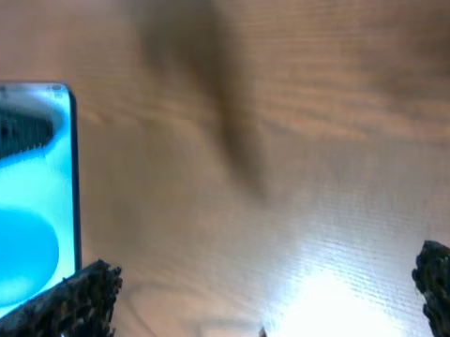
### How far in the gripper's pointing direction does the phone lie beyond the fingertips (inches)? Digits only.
3.4

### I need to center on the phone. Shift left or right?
left

